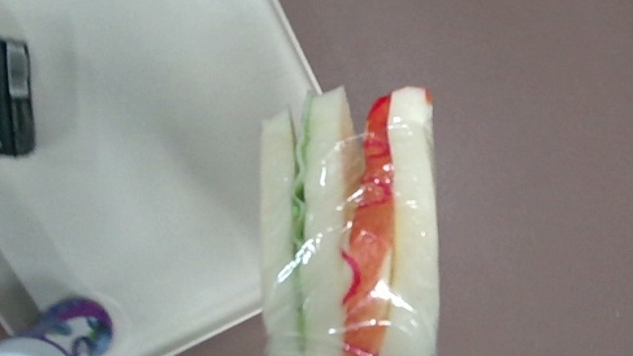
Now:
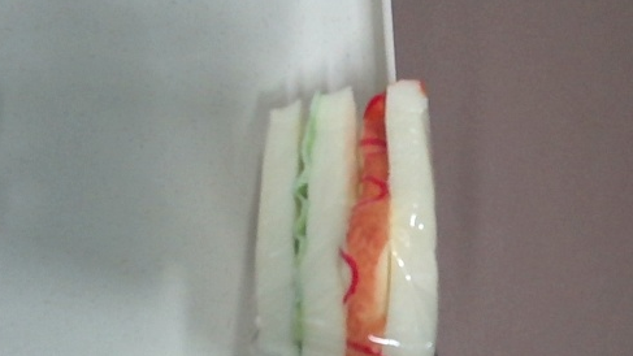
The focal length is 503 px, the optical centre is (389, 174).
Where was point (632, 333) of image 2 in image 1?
[474, 43]
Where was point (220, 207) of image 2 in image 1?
[189, 36]
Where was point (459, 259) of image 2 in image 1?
[335, 27]
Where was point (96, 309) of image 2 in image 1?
[151, 106]
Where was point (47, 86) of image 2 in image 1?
[86, 1]
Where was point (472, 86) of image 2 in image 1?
out of view
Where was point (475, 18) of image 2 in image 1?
out of view
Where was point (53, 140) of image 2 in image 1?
[99, 27]
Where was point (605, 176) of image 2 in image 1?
out of view
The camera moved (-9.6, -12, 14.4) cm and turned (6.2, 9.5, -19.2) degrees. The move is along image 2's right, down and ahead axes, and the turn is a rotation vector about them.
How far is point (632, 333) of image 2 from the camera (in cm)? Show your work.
In image 1: (474, 43)
Lens distortion: small
With the camera's turn undone = (474, 43) rotated by (-6.2, -9.5, 19.2) degrees = (418, 121)
Shift in x = 418 − 632 = -214 px
Pixels from centre = 418 − 389 = 29 px
Depth = (focal length × move right − pixels from centre × move ahead) ÷ shift = (503 × (-9.6) − 29 × 14.4) ÷ (-214) = (-4828.8 − 417.6) ÷ (-214) = -5246.4 ÷ (-214) = 24.5 cm
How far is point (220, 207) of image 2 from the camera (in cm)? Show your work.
In image 1: (189, 36)
Lens distortion: small
With the camera's turn undone = (189, 36) rotated by (-6.2, -9.5, 19.2) degrees = (147, 10)
Shift in y = 10 − 207 = -197 px
Pixels from centre = 10 − 174 = -164 px
Depth = (focal length × move down − pixels from centre × move ahead) ÷ shift = (503 × (-12) − (-164) × 14.4) ÷ (-197) = (-6036 − (-2361.6)) ÷ (-197) = -3674.4 ÷ (-197) = 18.7 cm
